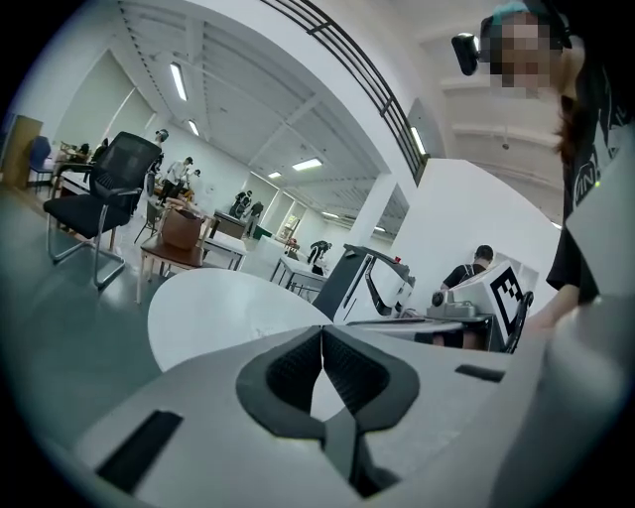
How far is the table @ [214, 304] to the spot at pixel [335, 146]?
A: 3.15 m
B: 6.04 m
A: 3.15 m
Please identify which of the table @ [214, 304] and the spot at pixel [195, 242] is nearest the camera.
A: the table @ [214, 304]
B: the spot at pixel [195, 242]
A: the table @ [214, 304]
Distance from the spot at pixel [300, 208] to the spot at pixel [195, 242]?
A: 4.57 m
B: 9.79 m
C: 44.92 m
D: 20.97 m
A: 4.57 m
depth from camera for the spot at pixel [335, 146]
A: 2.52 m
B: 0.48 m
C: 0.83 m
D: 1.45 m
A: 2.52 m
what's the real distance the spot at pixel [321, 126] to the spot at pixel [295, 232]
A: 1.96 m
B: 3.56 m
B: 3.56 m
